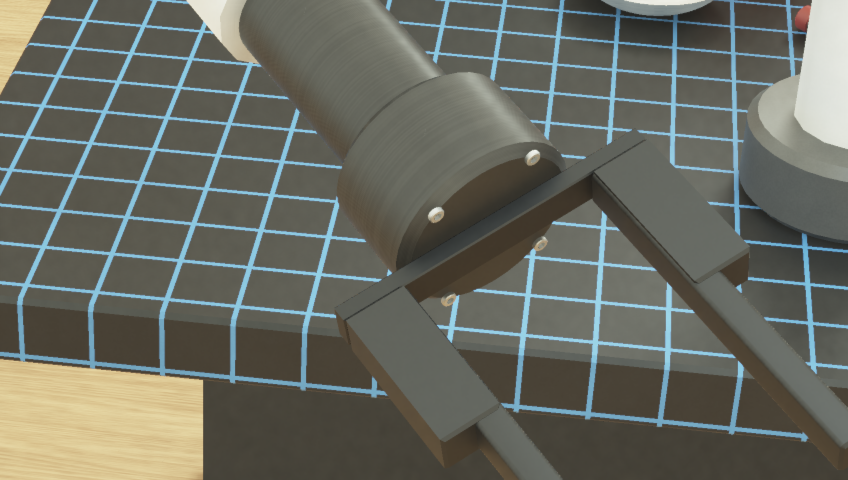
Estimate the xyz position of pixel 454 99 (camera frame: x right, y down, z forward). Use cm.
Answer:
(0.9, -4.2, 67.5)

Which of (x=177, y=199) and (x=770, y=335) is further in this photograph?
(x=177, y=199)

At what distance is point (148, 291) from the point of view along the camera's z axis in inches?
34.27

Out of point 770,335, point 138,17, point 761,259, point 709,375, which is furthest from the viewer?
point 138,17

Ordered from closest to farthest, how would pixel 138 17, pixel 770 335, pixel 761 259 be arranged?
pixel 770 335 < pixel 761 259 < pixel 138 17

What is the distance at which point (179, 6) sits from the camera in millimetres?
1070

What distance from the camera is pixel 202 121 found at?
38.62 inches

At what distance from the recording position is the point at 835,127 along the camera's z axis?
0.917 meters

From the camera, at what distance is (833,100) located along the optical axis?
911 millimetres

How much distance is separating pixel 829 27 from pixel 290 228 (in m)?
0.228

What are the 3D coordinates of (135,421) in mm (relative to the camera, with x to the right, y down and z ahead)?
(-233, 147, 1849)

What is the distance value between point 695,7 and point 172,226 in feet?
0.979

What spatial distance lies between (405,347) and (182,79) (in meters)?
0.387

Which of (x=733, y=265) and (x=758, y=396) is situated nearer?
(x=733, y=265)

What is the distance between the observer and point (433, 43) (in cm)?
105.2

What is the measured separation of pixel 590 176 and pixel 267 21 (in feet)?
0.381

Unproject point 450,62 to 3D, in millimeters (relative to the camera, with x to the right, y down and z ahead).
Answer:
(12, -81, 1037)

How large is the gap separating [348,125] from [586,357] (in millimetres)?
193

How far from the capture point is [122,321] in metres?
0.861

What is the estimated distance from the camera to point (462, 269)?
67.9 cm

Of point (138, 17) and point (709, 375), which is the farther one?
point (138, 17)

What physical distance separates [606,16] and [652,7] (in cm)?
2.8

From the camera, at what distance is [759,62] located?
1052 mm
